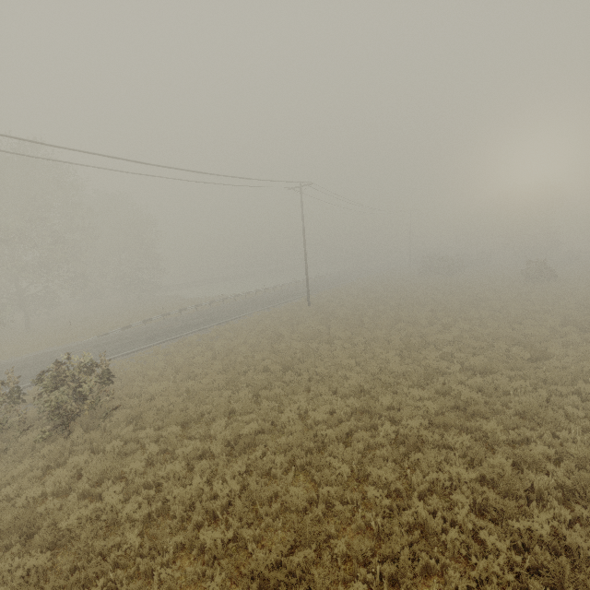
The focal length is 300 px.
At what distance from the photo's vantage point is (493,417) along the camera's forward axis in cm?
912

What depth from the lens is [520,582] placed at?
5055mm

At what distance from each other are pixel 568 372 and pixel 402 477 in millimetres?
8877

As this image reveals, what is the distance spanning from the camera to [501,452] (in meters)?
8.06

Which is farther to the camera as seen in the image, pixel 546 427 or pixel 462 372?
pixel 462 372

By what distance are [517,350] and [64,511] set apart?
1765 cm

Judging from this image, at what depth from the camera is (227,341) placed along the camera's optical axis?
20203 millimetres

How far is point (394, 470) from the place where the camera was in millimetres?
7812

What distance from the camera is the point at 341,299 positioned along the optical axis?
107 ft

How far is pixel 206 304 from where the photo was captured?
34344mm

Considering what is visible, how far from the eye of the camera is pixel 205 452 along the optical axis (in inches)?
362

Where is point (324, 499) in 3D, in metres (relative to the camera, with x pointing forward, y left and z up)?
(6.97, -0.71, -4.83)

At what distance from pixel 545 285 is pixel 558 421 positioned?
86.5 feet

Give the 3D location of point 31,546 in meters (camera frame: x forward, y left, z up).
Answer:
(6.39, 5.71, -5.45)

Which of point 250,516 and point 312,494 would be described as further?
point 312,494

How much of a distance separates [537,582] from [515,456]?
3088mm

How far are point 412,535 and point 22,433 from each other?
43.7 feet

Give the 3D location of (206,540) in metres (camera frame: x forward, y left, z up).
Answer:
(5.78, 1.73, -4.81)

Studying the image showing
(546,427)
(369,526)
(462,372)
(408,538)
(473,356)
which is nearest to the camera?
(408,538)

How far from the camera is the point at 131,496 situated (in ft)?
24.5

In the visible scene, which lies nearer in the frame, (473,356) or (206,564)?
(206,564)

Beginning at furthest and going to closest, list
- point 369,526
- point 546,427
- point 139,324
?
point 139,324 > point 546,427 > point 369,526

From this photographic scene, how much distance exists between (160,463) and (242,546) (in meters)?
4.21
